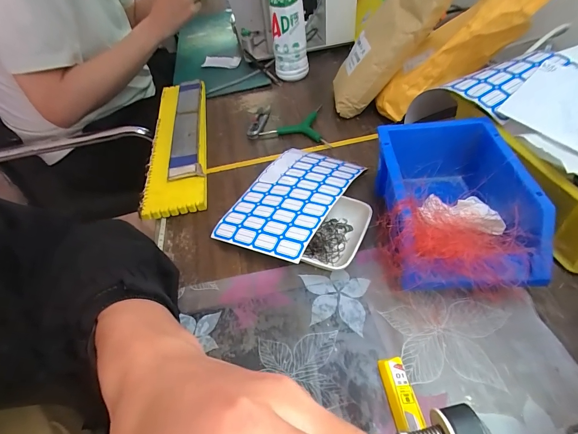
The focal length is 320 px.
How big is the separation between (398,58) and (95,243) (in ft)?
1.458

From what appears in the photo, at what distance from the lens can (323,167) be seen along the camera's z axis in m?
0.424

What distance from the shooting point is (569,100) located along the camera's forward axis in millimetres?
331

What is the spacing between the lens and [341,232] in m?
0.363

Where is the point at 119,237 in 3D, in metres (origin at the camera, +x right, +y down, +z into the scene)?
(-0.153, 0.019, 0.287)

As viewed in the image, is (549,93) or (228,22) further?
(228,22)

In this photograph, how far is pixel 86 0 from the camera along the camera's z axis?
0.609 meters

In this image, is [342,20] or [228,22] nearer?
[342,20]

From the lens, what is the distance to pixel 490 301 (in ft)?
0.958

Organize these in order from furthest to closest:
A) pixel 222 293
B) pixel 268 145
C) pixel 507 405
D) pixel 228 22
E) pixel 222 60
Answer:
pixel 228 22 → pixel 222 60 → pixel 268 145 → pixel 222 293 → pixel 507 405

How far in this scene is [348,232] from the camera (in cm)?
36.1

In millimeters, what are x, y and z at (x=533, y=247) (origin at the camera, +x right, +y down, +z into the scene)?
(202, 25, 262)

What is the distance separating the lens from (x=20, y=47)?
0.547 m

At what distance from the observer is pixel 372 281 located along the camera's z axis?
31.7cm

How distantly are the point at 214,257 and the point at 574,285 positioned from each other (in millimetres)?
358

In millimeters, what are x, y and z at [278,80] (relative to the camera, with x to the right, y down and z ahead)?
(-22, -279, 651)

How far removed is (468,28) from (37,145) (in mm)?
803

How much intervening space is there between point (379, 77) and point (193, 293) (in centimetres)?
39.4

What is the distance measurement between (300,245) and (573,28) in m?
0.468

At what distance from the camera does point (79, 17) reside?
1.936 feet

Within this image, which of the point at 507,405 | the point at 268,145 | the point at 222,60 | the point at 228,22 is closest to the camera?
the point at 507,405

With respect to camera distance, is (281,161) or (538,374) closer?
(538,374)

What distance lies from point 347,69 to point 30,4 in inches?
20.90
